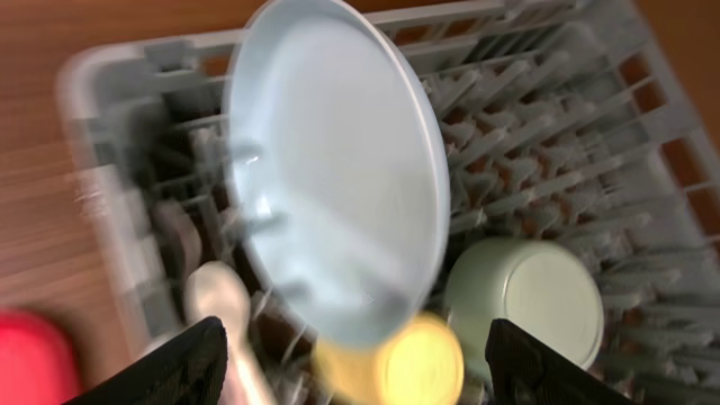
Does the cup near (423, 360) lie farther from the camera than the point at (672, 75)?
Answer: Nope.
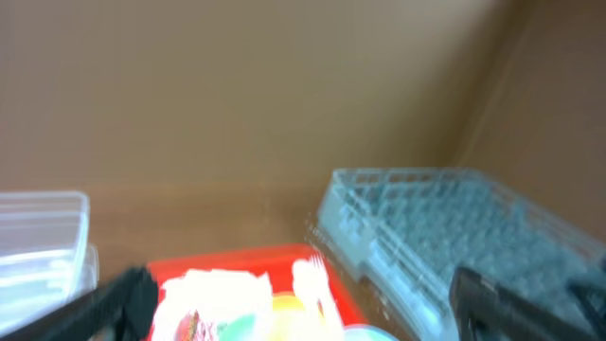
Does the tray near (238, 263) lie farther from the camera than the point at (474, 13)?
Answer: Nope.
